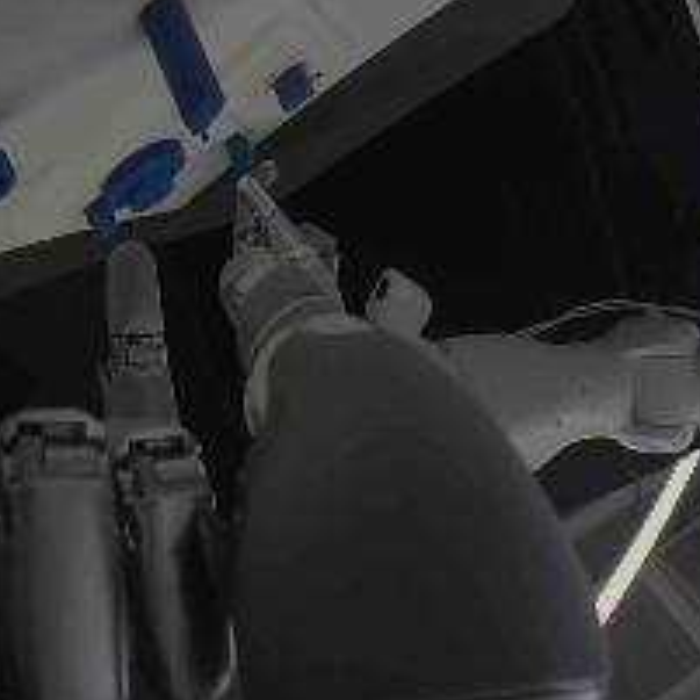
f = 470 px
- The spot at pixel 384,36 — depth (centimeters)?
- about 33.2 centimetres
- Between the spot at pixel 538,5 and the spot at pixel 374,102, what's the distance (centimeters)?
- about 22.5 centimetres
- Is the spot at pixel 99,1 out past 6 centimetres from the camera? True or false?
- true
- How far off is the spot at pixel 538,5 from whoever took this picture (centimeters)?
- about 49.5 centimetres
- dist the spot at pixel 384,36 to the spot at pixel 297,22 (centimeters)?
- about 12.0 centimetres
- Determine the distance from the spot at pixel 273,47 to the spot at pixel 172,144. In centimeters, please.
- about 8.5 centimetres
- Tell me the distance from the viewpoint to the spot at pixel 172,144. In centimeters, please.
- about 27.6 centimetres
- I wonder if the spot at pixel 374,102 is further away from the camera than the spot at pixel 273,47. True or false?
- true
